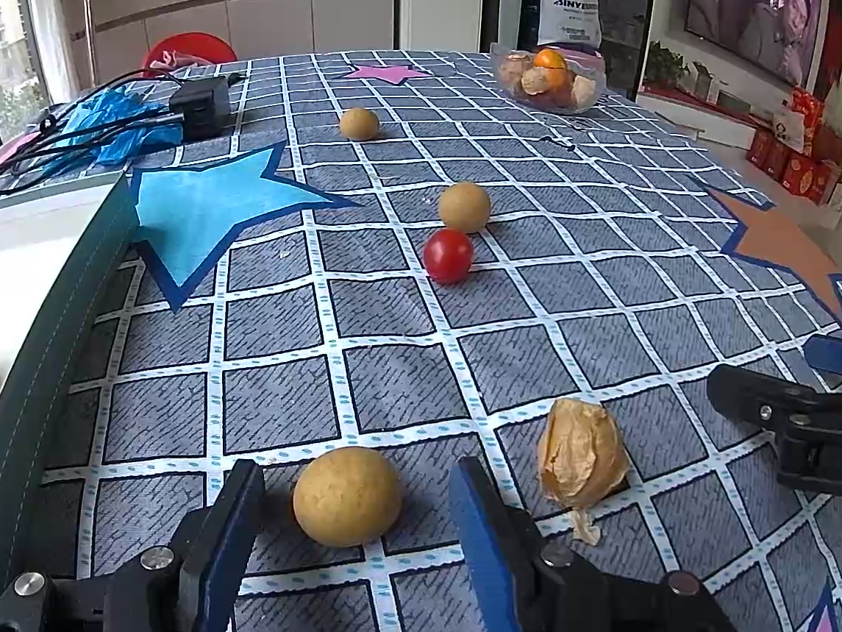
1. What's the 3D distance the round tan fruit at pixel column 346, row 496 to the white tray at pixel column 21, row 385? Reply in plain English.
About 109 millimeters, straight-line.
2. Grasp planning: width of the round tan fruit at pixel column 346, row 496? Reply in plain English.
About 28 millimeters.
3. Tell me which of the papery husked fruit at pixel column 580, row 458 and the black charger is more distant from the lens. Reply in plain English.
Farther: the black charger
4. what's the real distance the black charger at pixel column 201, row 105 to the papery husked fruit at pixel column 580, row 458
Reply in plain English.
It comes to 335 millimeters.
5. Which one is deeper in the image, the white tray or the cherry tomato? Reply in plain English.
The cherry tomato.
